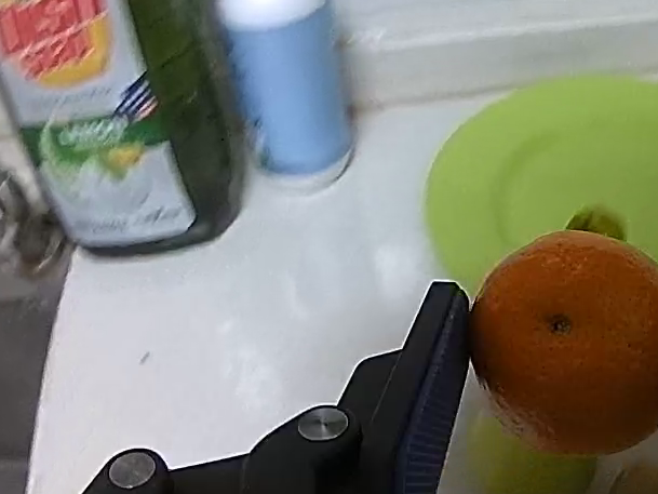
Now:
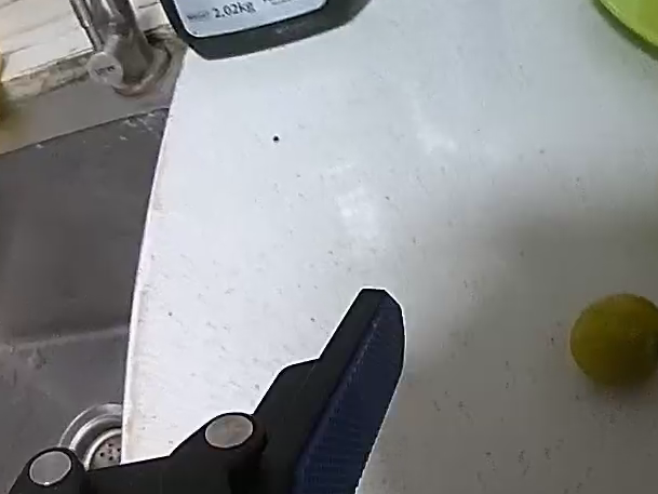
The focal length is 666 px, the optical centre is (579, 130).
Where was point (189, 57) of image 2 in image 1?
[77, 256]
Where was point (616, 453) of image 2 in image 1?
out of view
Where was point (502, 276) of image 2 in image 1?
out of view
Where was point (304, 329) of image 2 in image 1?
out of view
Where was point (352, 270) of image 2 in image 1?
out of view
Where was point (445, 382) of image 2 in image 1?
out of view
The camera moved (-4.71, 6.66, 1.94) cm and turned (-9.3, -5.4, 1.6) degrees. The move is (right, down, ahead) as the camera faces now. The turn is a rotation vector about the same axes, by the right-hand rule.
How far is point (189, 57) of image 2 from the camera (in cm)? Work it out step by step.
In image 1: (77, 256)
Lens distortion: too large to triangulate
Depth: about 31.3 cm
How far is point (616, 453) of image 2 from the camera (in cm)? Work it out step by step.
In image 1: out of view, so can't triangulate
Depth: about 17.7 cm
